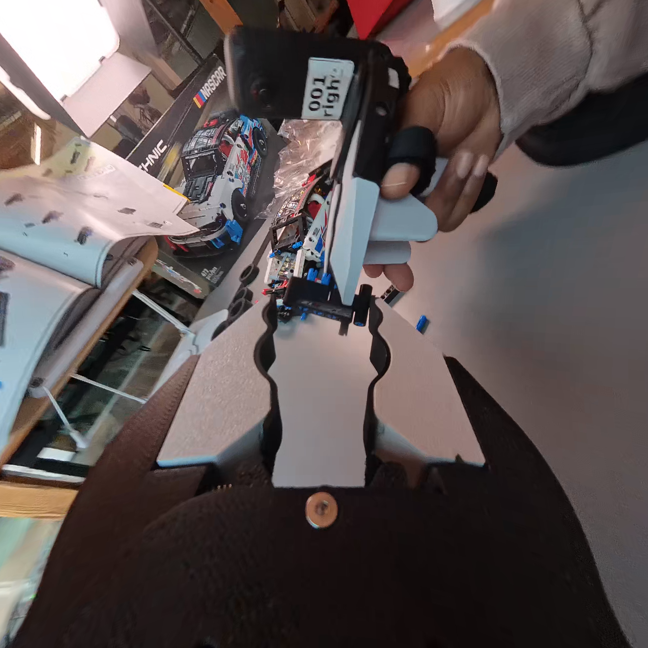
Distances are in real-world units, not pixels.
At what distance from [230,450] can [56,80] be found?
710 mm

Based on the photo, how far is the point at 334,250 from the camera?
0.498 ft

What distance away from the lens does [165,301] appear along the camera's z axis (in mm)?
3066

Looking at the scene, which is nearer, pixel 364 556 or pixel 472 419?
pixel 364 556

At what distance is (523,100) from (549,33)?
3.2 cm

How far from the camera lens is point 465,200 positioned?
184mm

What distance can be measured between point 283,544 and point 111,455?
0.046 m

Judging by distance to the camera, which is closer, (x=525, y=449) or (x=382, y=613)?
(x=382, y=613)

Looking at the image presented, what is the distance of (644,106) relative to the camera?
179mm

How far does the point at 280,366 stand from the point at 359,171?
230mm

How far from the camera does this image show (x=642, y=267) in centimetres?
15.2

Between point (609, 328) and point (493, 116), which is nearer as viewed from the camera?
point (609, 328)

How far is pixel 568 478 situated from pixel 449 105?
0.208m

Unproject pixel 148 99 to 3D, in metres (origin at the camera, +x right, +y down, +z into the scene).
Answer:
(-0.360, -0.461, 0.558)

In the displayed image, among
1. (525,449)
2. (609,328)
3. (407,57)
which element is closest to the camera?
(525,449)

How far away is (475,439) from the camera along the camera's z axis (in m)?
0.067

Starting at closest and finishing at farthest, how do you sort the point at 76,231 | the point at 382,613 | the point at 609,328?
the point at 382,613 → the point at 609,328 → the point at 76,231

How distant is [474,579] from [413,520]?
0.011 m

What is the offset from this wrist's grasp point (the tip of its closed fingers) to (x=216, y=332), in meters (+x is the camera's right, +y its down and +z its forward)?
(-0.173, 0.028, 0.286)

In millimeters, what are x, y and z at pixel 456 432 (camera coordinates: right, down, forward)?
(33, 27, 68)

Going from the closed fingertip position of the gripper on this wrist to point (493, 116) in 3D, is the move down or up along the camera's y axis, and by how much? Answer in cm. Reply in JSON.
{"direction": "up", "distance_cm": 11.7}

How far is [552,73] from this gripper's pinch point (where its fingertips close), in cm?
20.1

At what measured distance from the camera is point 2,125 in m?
3.309

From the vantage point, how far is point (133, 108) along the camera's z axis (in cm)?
57.1

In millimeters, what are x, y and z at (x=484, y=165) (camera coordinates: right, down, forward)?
(103, -102, 175)

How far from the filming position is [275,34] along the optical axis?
0.162 m

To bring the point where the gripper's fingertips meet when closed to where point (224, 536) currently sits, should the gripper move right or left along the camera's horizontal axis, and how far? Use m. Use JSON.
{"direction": "left", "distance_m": 0.017}
